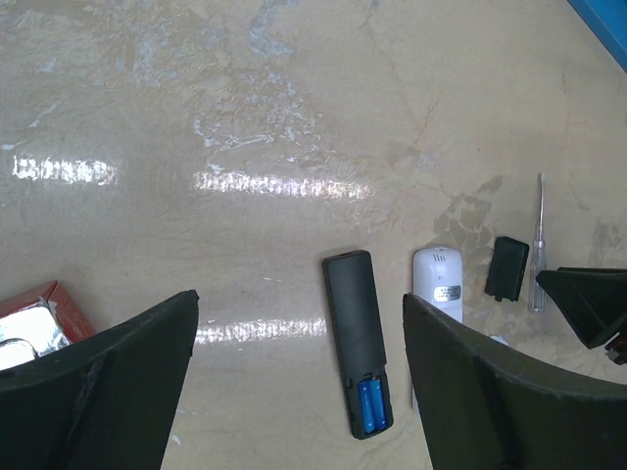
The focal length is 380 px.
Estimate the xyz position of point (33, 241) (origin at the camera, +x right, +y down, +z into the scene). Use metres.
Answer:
(-0.166, 0.002, 0.219)

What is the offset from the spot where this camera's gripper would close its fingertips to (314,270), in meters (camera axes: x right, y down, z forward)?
(0.005, 0.000, 0.139)

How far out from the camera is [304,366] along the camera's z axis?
28.8 centimetres

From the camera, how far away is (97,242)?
0.760ft

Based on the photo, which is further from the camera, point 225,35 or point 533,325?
point 533,325

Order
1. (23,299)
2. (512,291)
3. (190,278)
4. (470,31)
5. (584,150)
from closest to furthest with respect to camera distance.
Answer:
(23,299) → (190,278) → (470,31) → (512,291) → (584,150)

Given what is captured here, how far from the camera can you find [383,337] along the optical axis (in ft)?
1.03

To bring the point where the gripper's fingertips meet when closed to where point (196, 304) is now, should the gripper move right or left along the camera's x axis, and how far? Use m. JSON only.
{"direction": "left", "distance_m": 0.040}

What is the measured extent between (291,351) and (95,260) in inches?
5.72

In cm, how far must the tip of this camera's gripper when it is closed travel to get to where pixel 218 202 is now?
13.5

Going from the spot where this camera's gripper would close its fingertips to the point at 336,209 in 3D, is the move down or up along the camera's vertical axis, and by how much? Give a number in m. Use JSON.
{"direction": "up", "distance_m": 0.047}

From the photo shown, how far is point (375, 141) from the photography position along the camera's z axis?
302 millimetres

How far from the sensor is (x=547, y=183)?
1.244 ft

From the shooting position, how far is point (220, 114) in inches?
10.09

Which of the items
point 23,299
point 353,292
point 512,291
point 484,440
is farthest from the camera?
point 512,291

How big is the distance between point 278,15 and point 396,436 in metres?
0.34

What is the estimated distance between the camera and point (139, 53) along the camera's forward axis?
236 millimetres

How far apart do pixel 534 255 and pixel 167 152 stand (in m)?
0.35

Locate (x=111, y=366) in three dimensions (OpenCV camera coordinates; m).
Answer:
(-0.047, 0.029, 0.084)

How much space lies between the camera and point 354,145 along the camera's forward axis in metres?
0.29

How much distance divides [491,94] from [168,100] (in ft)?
0.91

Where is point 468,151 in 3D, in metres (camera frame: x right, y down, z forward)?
(0.133, -0.077, 0.339)

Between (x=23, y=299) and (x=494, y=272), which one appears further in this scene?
(x=494, y=272)

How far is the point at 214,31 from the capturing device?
0.25 metres

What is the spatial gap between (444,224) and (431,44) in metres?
0.15

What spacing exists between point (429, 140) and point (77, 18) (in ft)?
0.85

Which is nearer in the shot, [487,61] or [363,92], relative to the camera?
[363,92]
